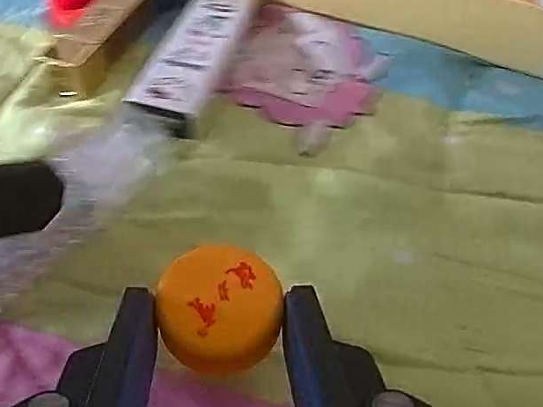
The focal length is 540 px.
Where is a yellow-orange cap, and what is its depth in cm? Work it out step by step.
Position in the image: (216, 300)
Edge pixels: (218, 245), (218, 374)
Size in pixels = 374 - 245 = 129 px
True size ≈ 3.0 cm
Distance = focal length * true size / size in pixels = 540 * 3.0 / 129 = 12.6 cm
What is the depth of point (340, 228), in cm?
16.0
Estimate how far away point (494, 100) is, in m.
0.196
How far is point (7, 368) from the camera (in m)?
0.132
